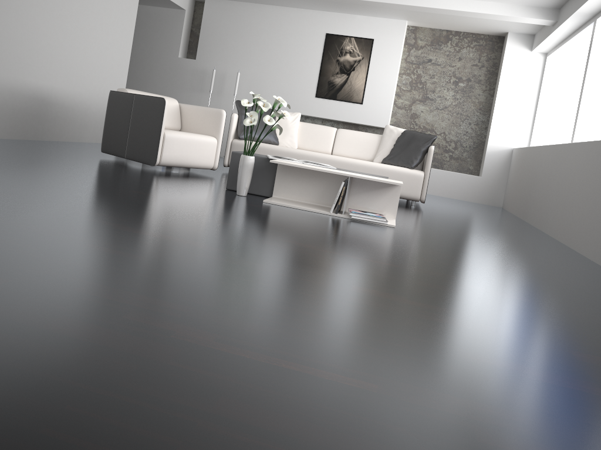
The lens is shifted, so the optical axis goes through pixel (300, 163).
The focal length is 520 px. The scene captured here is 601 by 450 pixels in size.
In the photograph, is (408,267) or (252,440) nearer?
(252,440)

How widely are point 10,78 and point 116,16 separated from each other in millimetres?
1921

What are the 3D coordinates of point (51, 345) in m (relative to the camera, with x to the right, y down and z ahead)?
(-0.52, 0.38, 1.08)

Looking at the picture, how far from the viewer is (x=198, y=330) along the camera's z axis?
128 cm

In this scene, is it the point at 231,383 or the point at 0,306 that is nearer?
the point at 231,383

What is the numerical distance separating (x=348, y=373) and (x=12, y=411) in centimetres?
68

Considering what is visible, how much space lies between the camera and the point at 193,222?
103 inches

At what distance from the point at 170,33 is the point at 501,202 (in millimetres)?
5838

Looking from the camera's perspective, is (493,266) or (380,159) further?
(380,159)

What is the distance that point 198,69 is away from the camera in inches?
333

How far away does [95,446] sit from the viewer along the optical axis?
2.58 feet

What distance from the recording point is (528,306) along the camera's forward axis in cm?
207

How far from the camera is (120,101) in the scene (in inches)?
193

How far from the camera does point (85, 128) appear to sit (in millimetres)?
6489

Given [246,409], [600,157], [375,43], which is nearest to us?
[246,409]

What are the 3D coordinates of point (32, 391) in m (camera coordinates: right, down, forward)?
(-0.47, 0.40, 0.90)

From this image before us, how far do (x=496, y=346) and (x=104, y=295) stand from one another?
1.14 m

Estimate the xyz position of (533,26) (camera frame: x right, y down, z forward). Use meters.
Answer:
(3.11, -1.83, 6.90)

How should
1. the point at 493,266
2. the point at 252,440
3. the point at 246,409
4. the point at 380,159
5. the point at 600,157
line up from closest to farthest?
the point at 252,440 → the point at 246,409 → the point at 493,266 → the point at 600,157 → the point at 380,159

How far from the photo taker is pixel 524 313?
1.96 m

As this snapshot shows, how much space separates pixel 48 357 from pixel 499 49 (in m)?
7.80

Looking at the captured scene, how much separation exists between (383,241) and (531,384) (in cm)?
170

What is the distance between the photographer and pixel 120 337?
1172 millimetres
